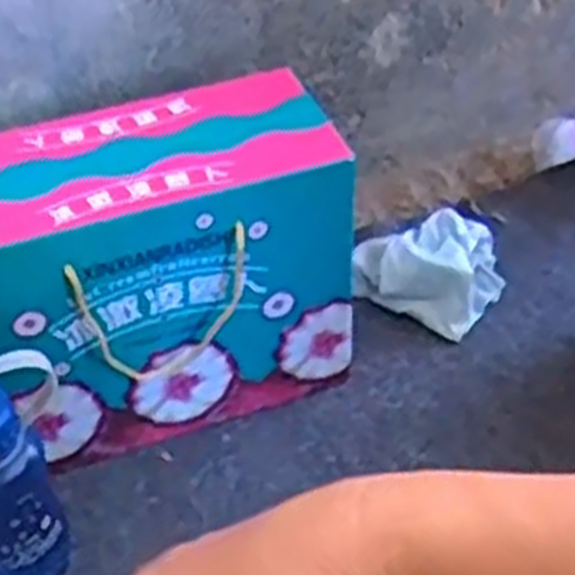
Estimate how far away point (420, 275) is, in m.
1.094
